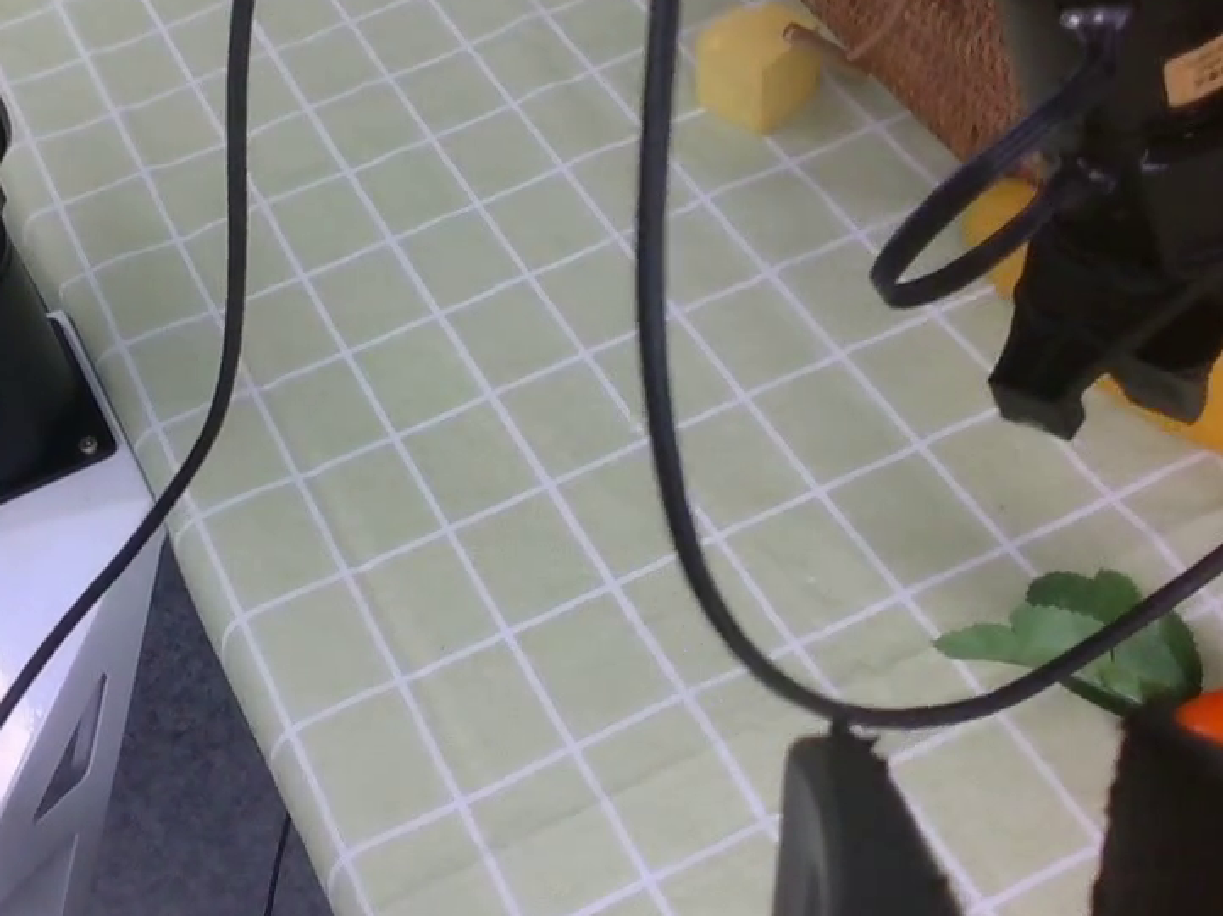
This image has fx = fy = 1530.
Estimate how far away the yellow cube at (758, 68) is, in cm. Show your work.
Real size: about 5.0 cm
Edges: (758, 5), (758, 132)
Size in pixels = 132 - 5 = 127 px
Depth = focal length * real size / size in pixels = 1530 * 5.0 / 127 = 60.2 cm
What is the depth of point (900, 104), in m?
0.639
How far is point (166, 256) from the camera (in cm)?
64.9
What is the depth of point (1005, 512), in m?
0.514
